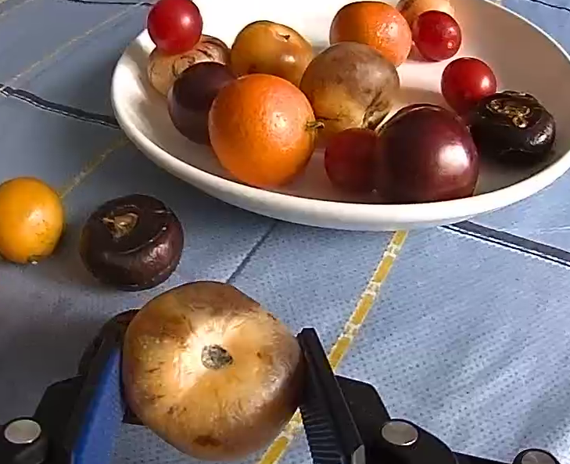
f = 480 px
Input: Based on this photo, what's the distance between the tan round fruit seen at x=213, y=369 and the point at x=417, y=290? Use a full sentence.
Output: The actual distance between the tan round fruit seen at x=213, y=369 and the point at x=417, y=290 is close to 9.6 centimeters.
Input: The tan round fruit seen at x=213, y=369 and the point at x=417, y=290: how much farther off is the second one? Use a full sentence.
Output: The depth of the point at x=417, y=290 exceeds that of the tan round fruit seen at x=213, y=369 by 7.0 centimeters.
Input: How long would a straight line from the point at x=59, y=159 to the point at x=141, y=77 be? Use a full sentence.
Output: The vector from the point at x=59, y=159 to the point at x=141, y=77 has a length of 6.5 centimeters.
Input: Does the camera see the point at x=173, y=336 from a shorter distance than the point at x=550, y=231?
Output: Yep.
